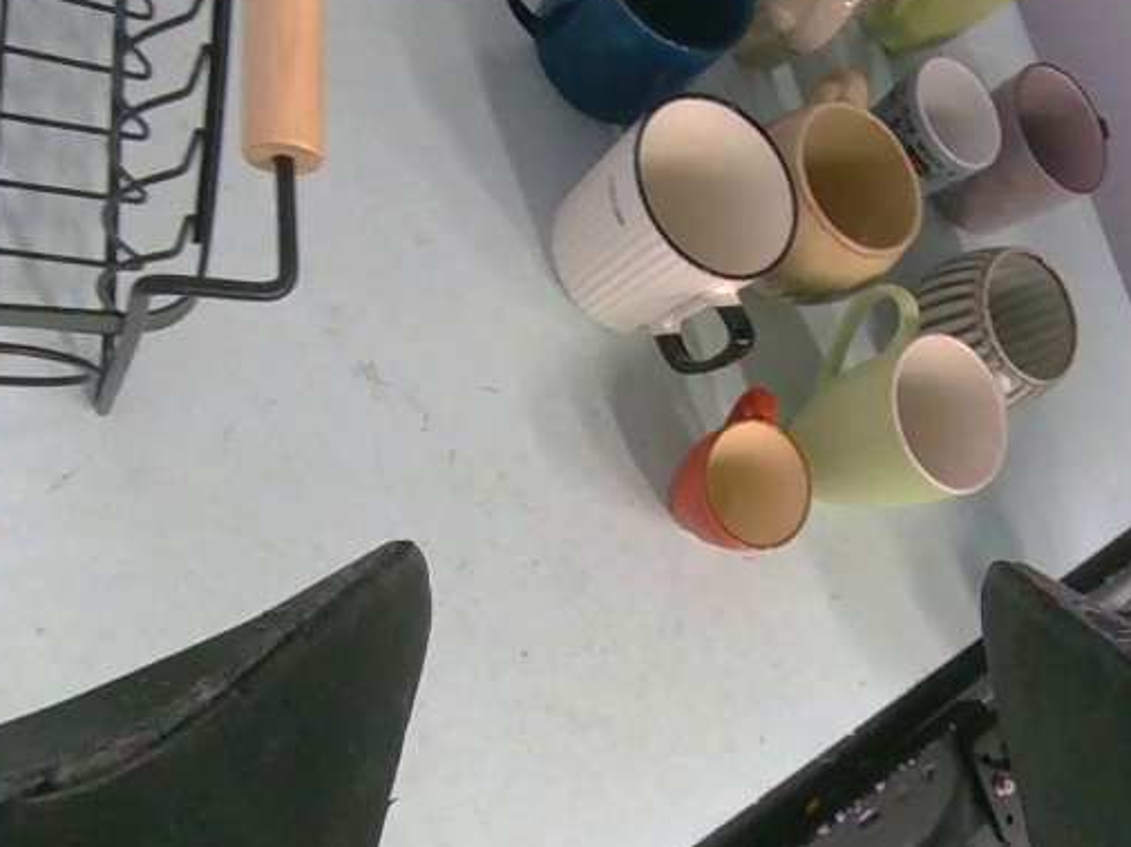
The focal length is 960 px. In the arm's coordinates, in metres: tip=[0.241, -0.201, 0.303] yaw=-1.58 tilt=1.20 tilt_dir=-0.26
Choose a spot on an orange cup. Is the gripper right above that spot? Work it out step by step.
Orange cup: pixel (743, 479)
Spot straight below the gripper: (315, 667)
Gap right in the image ≈ 0.184 m
Gap up in the image ≈ 0.095 m
Image right, in the arm's axes = (cos(yaw), sin(yaw)) = (cos(-1.58), sin(-1.58)) = (-0.009, -1.000)
Image up, in the arm's axes = (-sin(yaw), cos(yaw)) = (1.000, -0.009)
Move = gap right × image right + gap up × image up = 0.184 × (-0.009, -1.000) + 0.095 × (1.000, -0.009) = (0.093, -0.185) m
Goal = tip + move = (0.241, -0.201) + (0.093, -0.185) = (0.334, -0.386) m
Distance to move = √(0.093² + (-0.185)²) = 0.207 m
Lined up (within 0.02 m)? 0.207 ≥ 0.02, so no
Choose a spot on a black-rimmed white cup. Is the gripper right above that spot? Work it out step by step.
Black-rimmed white cup: pixel (716, 193)
Spot straight below the gripper: (315, 667)
Gap right in the image ≈ 0.144 m
Gap up in the image ≈ 0.221 m
Image right, in the arm's axes = (cos(yaw), sin(yaw)) = (cos(-1.58), sin(-1.58)) = (-0.009, -1.000)
Image up, in the arm's axes = (-sin(yaw), cos(yaw)) = (1.000, -0.009)
Move = gap right × image right + gap up × image up = 0.144 × (-0.009, -1.000) + 0.221 × (1.000, -0.009) = (0.220, -0.146) m
Goal = tip + move = (0.241, -0.201) + (0.220, -0.146) = (0.461, -0.347) m
Distance to move = √(0.220² + (-0.146)²) = 0.264 m
Lined up (within 0.02 m)? 0.264 ≥ 0.02, so no
